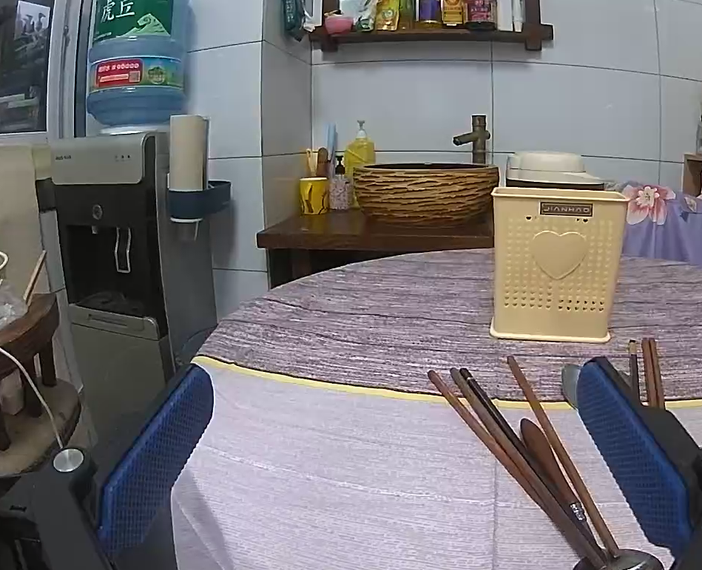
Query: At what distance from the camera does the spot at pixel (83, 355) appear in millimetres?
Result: About 1055 millimetres.
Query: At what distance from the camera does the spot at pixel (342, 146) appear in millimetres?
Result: About 1432 millimetres.
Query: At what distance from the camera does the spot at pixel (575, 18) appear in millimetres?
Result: About 1138 millimetres.
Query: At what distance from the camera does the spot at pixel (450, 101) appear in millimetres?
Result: About 1319 millimetres.
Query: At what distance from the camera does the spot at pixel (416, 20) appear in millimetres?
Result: About 1194 millimetres.
